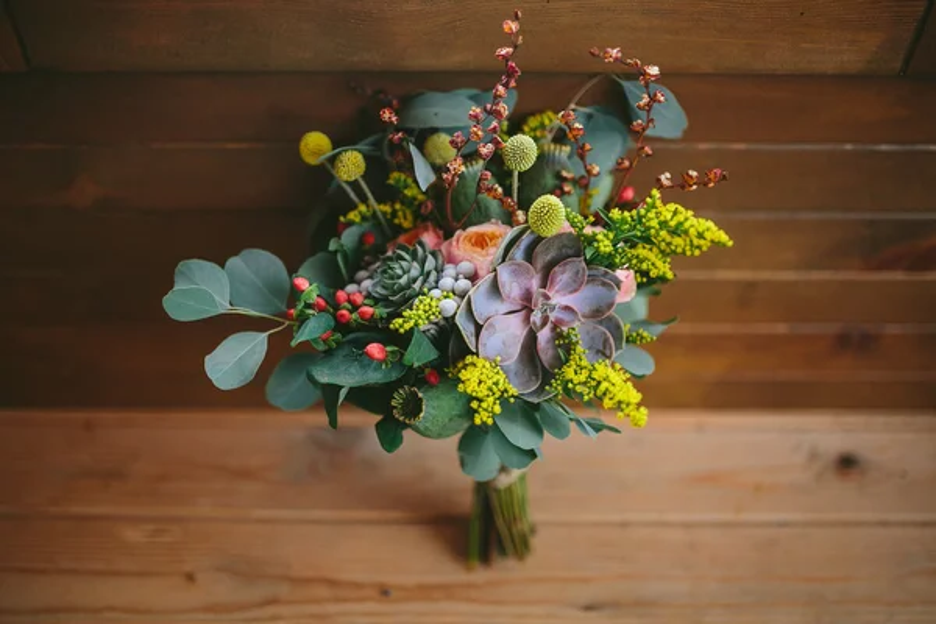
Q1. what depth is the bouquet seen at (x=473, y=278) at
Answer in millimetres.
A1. around 756mm

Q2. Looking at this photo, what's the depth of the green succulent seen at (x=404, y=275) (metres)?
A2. around 0.729m

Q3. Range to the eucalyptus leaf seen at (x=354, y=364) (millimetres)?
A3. around 733mm

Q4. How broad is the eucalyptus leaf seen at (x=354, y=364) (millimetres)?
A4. around 34mm

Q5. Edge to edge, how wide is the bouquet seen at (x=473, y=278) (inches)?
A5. around 14.7in

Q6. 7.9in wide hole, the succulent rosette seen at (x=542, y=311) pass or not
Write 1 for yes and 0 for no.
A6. 1

